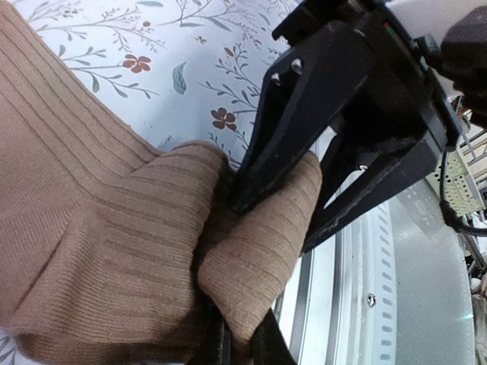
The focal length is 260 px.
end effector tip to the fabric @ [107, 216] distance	0.06 m
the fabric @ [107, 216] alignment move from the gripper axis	left 0.05 m, up 0.04 m
